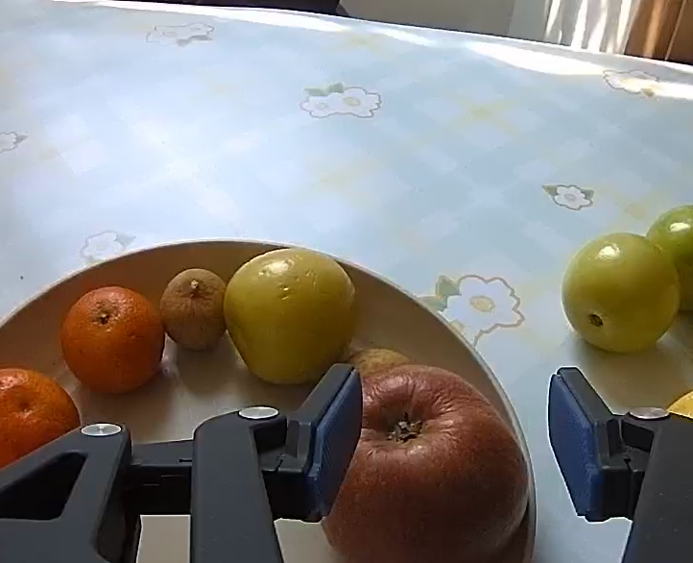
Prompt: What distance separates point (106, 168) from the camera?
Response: I'd estimate 35cm.

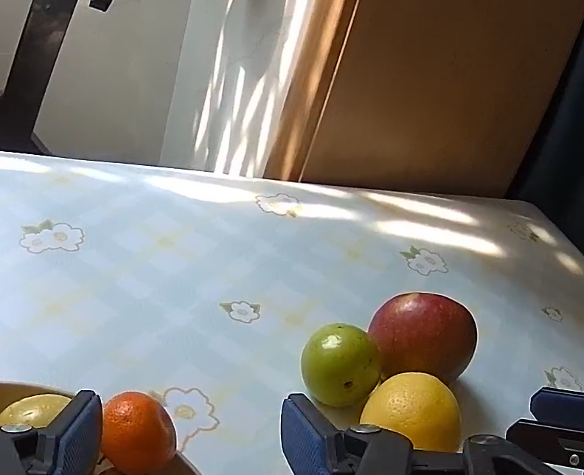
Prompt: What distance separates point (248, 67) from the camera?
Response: I'd estimate 71cm.

